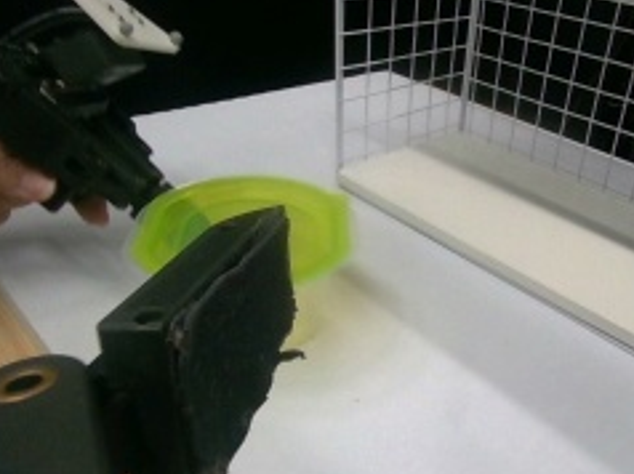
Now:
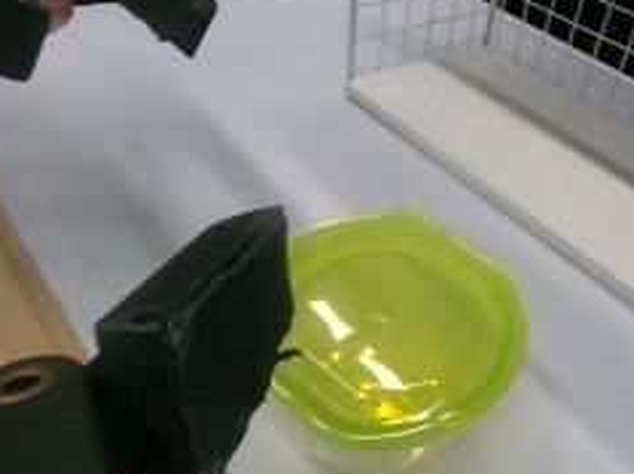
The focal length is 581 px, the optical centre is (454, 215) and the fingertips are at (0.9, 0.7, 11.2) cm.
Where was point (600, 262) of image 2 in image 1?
[591, 308]
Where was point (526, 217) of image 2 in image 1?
[515, 274]
